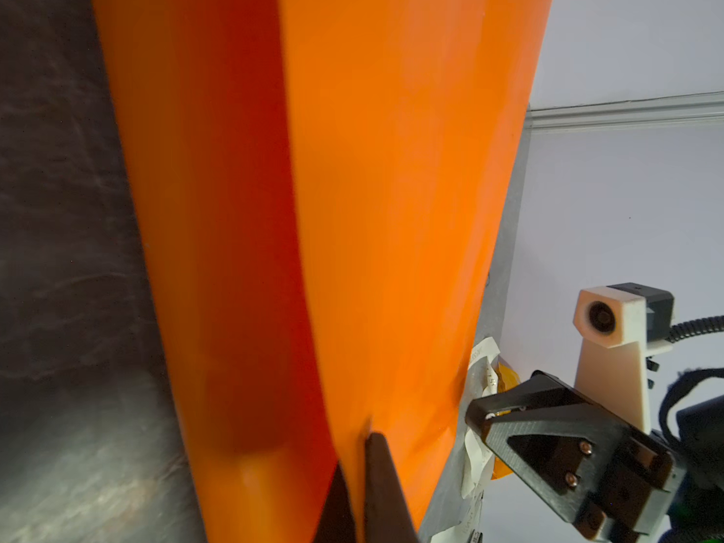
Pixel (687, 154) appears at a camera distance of 59.8 cm.
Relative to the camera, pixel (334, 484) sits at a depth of 7.4 cm.
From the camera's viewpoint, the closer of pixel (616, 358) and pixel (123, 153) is pixel (123, 153).
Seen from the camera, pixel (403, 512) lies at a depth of 6.6 cm.
